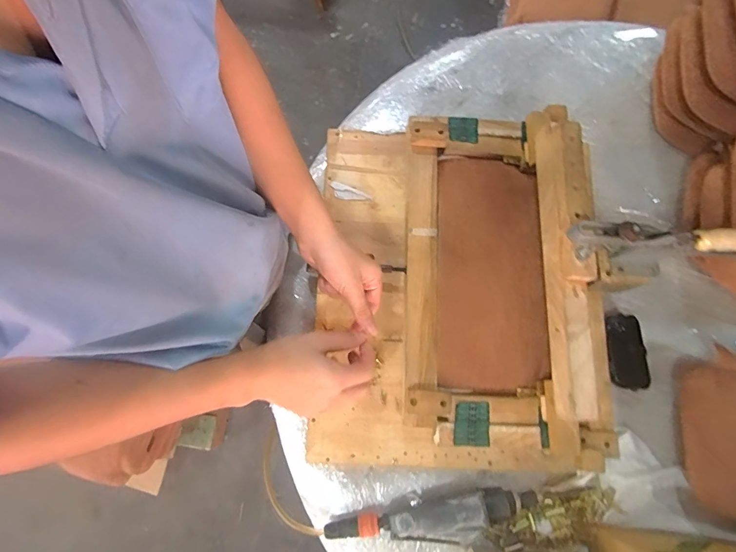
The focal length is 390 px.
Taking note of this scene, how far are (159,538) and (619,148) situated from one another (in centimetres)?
164.8

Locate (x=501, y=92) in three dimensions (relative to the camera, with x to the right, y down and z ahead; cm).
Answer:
(25.1, -34.4, 73.4)

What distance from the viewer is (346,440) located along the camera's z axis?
56.3 cm

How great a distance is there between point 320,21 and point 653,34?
140.0 cm

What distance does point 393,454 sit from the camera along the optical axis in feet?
1.835

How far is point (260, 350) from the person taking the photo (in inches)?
16.18

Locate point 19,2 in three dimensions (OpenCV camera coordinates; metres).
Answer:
(-0.142, -0.112, 0.160)

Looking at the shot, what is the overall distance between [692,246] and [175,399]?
592mm

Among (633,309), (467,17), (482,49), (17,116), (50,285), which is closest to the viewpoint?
(17,116)

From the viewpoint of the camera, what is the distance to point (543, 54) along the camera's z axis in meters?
0.744

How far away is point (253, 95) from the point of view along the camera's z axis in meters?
0.393

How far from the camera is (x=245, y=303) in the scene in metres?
0.421

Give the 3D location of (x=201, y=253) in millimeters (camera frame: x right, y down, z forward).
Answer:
(-133, -18, 313)

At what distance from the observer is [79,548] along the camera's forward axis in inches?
50.90

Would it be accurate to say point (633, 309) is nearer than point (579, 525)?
No

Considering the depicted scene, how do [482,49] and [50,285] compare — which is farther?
[482,49]

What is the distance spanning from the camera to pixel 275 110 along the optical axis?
16.27 inches

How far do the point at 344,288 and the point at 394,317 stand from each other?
0.169 m

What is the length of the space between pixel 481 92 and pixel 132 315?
2.307 ft

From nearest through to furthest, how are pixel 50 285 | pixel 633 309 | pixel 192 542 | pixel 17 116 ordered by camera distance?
pixel 17 116 → pixel 50 285 → pixel 633 309 → pixel 192 542

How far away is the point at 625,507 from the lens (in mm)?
545

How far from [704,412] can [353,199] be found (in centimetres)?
60.9

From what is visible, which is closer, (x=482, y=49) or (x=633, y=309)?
(x=633, y=309)
